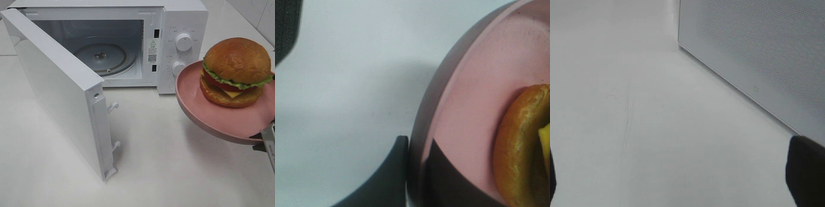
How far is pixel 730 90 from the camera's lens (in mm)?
493

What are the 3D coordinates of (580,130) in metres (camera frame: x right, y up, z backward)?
(-0.160, -0.040, -0.432)

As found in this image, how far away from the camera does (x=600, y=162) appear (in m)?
0.401

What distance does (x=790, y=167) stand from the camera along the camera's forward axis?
4.84 inches

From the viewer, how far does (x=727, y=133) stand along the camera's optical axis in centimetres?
43.9

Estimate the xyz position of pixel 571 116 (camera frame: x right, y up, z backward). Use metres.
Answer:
(-0.179, -0.020, -0.448)

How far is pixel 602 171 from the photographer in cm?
39.3

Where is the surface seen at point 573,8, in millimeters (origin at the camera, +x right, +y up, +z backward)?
(-253, 211, -632)

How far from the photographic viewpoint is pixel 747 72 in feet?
1.470

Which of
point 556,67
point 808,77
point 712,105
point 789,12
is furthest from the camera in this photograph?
point 556,67

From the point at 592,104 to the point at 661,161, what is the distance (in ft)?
0.492

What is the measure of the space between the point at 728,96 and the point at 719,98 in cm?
1.6

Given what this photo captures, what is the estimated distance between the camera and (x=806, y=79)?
1.226 ft

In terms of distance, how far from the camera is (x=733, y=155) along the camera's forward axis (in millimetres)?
416

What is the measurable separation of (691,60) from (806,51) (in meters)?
0.228

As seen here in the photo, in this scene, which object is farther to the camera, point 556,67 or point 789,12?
point 556,67

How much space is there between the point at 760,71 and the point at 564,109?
12.03 inches

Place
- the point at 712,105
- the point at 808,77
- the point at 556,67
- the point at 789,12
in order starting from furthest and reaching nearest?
the point at 556,67 > the point at 712,105 > the point at 808,77 > the point at 789,12

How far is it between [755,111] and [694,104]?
9.6cm

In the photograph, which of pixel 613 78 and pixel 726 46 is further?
pixel 613 78

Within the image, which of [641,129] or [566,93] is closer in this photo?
[641,129]

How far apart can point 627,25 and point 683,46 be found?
0.139 metres

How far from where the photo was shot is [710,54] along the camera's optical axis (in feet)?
1.622
